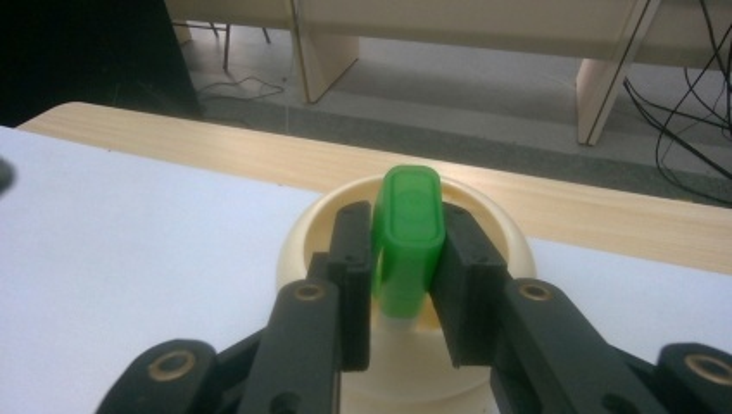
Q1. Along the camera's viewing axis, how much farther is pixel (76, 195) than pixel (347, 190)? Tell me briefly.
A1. About 6.2 inches further away.

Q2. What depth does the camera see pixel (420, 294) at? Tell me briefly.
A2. 3.8 inches from the camera.

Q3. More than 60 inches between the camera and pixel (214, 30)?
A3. Yes

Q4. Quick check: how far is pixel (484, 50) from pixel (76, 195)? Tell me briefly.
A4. ~85.8 inches

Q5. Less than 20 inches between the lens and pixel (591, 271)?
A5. Yes

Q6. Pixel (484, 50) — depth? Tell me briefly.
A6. Looks like 82.7 inches.

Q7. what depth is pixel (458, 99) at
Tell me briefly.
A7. 68.3 inches, roughly.

